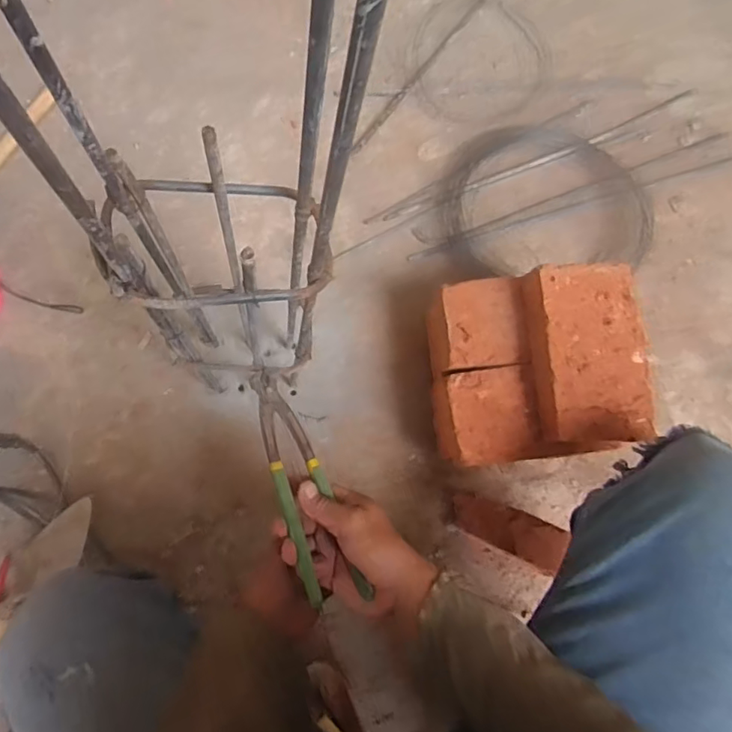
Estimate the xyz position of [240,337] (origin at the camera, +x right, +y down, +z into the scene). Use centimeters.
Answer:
(-18.6, -4.3, 75.2)

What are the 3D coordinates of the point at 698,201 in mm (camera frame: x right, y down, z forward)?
(490, -254, 887)

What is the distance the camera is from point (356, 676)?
2.344 feet

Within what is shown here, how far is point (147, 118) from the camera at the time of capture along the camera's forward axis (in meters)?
0.775

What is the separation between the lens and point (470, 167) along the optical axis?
83.3 centimetres

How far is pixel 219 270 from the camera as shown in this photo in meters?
0.790

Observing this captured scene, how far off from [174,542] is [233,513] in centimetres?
8.4

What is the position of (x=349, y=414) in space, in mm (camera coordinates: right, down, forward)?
(-31, 66, 776)

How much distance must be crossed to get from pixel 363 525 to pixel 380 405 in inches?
12.58

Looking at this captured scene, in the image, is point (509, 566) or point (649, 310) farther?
point (649, 310)

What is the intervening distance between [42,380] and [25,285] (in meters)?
0.141

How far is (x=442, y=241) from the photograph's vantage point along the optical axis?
31.93 inches

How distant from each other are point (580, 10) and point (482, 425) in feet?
2.471

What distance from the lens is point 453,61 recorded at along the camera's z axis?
878 millimetres

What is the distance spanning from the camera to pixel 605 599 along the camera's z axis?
475 millimetres

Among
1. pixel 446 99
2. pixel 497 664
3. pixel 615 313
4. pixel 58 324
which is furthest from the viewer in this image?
pixel 446 99

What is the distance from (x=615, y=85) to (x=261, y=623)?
93.5 cm

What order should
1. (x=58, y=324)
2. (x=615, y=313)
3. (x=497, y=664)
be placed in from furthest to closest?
(x=58, y=324) > (x=615, y=313) > (x=497, y=664)

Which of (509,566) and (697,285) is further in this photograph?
(697,285)

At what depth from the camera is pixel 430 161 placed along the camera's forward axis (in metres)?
0.843

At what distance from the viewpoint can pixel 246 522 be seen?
2.387 ft

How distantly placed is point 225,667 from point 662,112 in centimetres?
98.3
